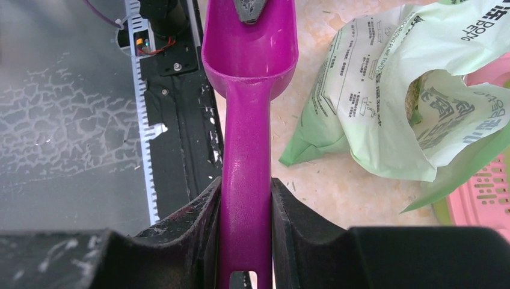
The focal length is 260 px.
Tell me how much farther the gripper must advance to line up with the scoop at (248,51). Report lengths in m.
roughly 0.095 metres
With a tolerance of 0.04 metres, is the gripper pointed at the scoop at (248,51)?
yes
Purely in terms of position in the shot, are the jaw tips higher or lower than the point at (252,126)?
lower
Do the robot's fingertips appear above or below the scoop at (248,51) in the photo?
below
